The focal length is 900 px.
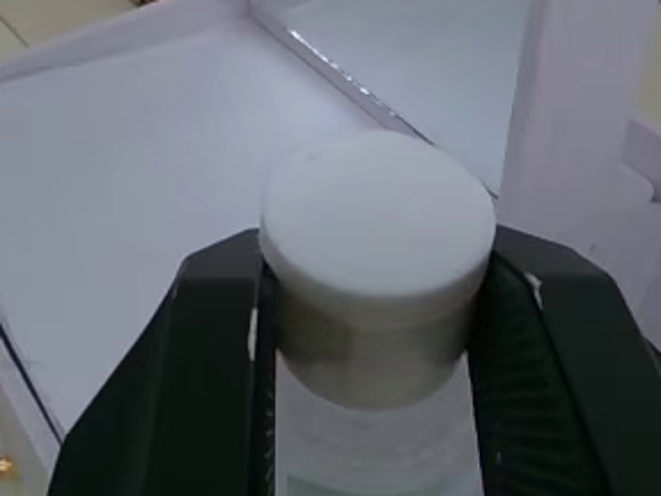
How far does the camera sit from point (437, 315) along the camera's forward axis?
85 millimetres

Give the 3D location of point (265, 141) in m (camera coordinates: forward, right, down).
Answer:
(0.273, -0.020, -0.033)

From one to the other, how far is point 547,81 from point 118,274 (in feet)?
0.376

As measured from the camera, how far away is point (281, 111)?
28.5 centimetres

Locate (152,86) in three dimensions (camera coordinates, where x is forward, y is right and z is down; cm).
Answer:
(29.5, -5.9, -5.4)

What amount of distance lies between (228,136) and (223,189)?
0.025 metres

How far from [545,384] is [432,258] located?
0.017 m

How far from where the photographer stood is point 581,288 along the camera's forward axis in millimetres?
79

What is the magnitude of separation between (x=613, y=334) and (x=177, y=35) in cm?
27.1

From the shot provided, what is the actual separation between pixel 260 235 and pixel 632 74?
5.65 inches

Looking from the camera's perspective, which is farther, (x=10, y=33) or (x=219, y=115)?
(x=10, y=33)

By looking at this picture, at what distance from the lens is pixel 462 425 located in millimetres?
103

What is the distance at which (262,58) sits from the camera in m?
0.307

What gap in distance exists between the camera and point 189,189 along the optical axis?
0.256m

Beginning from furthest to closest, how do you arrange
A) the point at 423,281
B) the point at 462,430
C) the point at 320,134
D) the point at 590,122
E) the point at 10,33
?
the point at 10,33 > the point at 320,134 > the point at 590,122 > the point at 462,430 > the point at 423,281

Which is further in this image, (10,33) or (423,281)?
(10,33)

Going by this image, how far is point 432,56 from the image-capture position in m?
0.295

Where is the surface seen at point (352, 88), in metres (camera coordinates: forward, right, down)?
(0.284, 0.007, -0.051)

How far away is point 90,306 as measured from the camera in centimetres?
22.0

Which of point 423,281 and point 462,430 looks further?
point 462,430

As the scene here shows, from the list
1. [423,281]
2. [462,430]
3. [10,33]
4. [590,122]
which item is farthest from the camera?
[10,33]

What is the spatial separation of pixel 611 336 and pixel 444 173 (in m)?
0.028

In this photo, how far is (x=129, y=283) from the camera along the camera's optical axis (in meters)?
0.227
